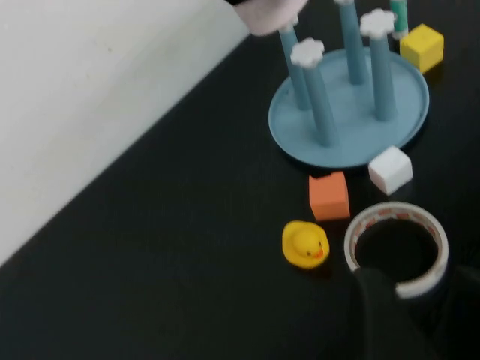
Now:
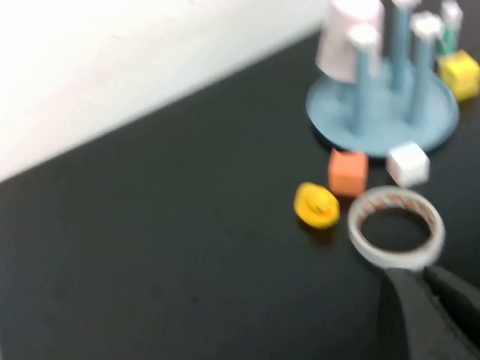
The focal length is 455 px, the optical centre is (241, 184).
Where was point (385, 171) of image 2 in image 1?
[368, 179]
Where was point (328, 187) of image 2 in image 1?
[312, 218]
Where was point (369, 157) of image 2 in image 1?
[347, 171]
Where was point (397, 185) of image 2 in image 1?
[384, 195]
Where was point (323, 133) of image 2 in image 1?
[293, 155]
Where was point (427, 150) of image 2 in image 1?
[406, 144]
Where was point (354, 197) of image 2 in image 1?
[342, 222]
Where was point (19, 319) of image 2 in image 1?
out of view
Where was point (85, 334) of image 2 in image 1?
out of view
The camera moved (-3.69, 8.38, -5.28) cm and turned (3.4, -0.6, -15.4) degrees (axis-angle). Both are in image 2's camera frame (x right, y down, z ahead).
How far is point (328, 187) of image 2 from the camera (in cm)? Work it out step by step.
In image 1: (312, 218)
Lens distortion: small
Corrected for the turn = (312, 218) rotated by (-3.4, 0.6, 15.4) degrees = (302, 264)
Shift in y = 264 - 187 = 77 px
Pixels from centre = 264 - 184 = 80 px
Depth = (focal length × move down - pixels from centre × move ahead) / shift = (455 × 8.38 - 80 × (-5.28)) / 77 = (3812.9 - (-422.4)) / 77 = 4235.3 / 77 = 55.0 cm
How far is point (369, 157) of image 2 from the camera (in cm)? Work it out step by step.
In image 1: (347, 171)
Lens distortion: small
Corrected for the turn = (347, 171) rotated by (-3.4, 0.6, 15.4) degrees = (348, 227)
Shift in y = 227 - 157 = 70 px
Pixels from centre = 227 - 184 = 43 px
Depth = (focal length × move down - pixels from centre × move ahead) / shift = (455 × 8.38 - 43 × (-5.28)) / 70 = (3812.9 - (-227.04)) / 70 = 4039.94 / 70 = 57.7 cm
